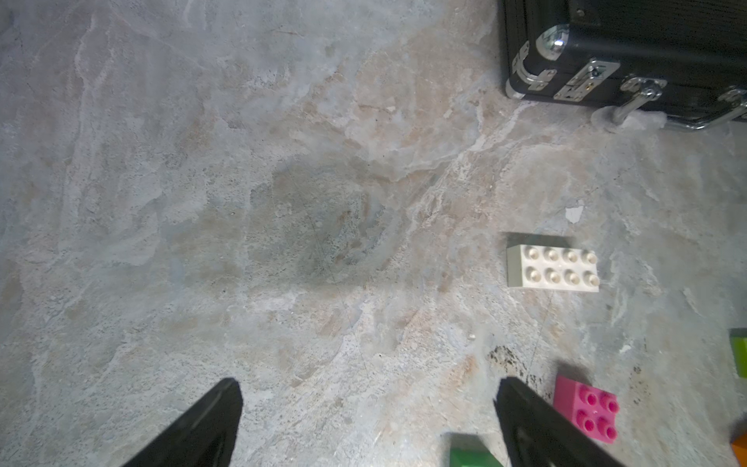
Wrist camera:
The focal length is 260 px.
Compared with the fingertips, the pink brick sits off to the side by 16.0 centimeters right.
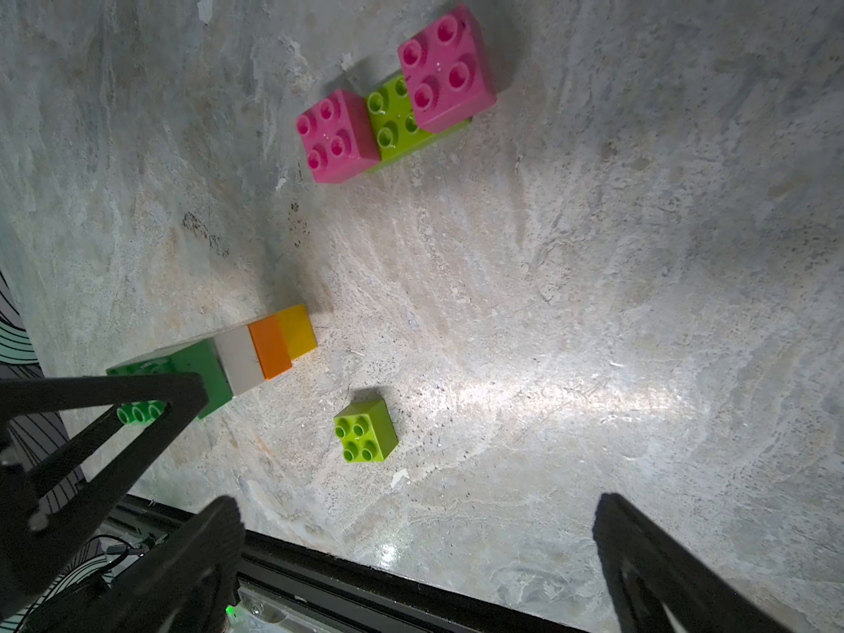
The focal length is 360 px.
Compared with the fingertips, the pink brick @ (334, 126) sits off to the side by 4.0 centimeters left.
